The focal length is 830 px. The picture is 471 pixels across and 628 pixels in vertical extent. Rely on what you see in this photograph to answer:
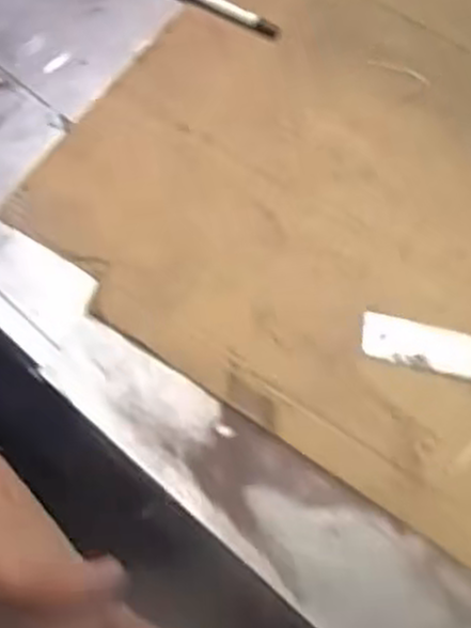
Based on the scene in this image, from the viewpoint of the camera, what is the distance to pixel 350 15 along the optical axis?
35.79 inches

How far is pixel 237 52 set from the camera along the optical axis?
34.30 inches

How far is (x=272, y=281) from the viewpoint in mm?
775

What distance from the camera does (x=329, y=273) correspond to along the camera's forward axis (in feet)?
2.569

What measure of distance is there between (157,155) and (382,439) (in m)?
0.333

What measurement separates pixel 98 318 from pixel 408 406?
0.274 metres

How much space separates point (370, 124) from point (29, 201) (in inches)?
14.09

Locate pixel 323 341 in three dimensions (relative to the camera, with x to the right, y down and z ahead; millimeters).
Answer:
(75, 20, 755)

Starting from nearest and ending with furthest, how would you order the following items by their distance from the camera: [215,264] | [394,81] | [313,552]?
[313,552] → [215,264] → [394,81]

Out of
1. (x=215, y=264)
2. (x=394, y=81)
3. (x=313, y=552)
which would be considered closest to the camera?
(x=313, y=552)

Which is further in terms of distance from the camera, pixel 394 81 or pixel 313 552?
pixel 394 81

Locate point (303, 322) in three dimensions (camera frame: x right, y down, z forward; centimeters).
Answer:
(5.9, 0.4, 76.0)

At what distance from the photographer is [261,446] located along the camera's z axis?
2.369ft

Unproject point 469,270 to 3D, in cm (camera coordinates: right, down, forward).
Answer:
(21.6, -4.3, 79.8)

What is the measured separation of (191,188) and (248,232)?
7.2 centimetres

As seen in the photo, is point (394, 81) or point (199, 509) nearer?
point (199, 509)

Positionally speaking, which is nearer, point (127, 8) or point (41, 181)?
point (41, 181)

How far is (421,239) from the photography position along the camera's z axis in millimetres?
807

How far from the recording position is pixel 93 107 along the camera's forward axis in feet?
2.708

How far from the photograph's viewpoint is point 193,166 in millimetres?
819

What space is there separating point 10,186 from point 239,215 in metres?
0.222

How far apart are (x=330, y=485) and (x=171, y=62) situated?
0.443 meters

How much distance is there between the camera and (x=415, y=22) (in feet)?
2.998
